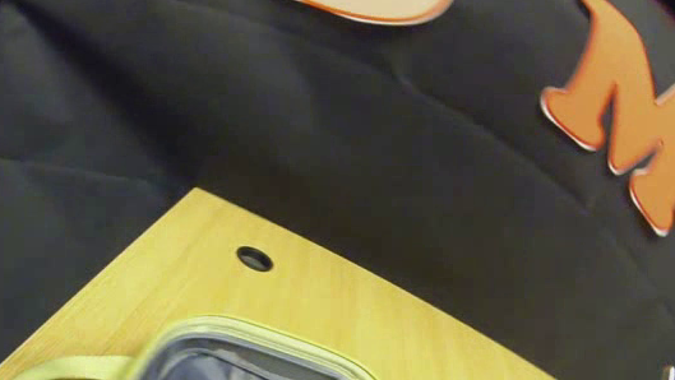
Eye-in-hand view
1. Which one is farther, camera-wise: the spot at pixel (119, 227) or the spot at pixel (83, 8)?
spot at pixel (119, 227)
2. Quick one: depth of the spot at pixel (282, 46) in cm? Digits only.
55.0
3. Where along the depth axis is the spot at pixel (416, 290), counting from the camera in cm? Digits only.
72.2
